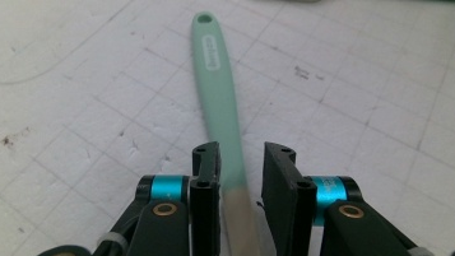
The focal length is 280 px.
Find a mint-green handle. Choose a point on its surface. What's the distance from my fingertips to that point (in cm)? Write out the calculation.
Where the fingertips would meet: at (237, 170), depth: about 11.4 cm
Mint-green handle: at (210, 57), depth: about 14.0 cm
Forward = object depth - fingertip depth = 14.0 - 11.4 = 2.6 cm
Right of the fingertips: about -1.1 cm
Down from the fingertips: about -5.5 cm
Straight-line distance = sqrt(forward^2 + right^2 + down^2) = sqrt(2.6^2 + (-1.1)^2 + (-5.5)^2) = 6.2 cm
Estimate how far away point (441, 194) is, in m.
0.116
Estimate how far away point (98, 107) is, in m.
0.134
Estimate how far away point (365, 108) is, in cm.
13.4
